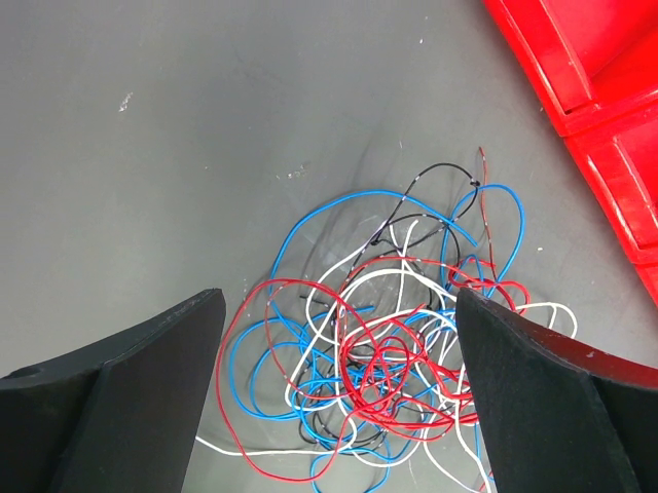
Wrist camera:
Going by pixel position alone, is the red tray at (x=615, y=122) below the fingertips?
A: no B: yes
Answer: A
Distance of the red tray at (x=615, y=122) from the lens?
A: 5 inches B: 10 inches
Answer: B
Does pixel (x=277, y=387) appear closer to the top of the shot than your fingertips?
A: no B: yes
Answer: A
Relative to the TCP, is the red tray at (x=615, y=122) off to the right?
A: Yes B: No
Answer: A
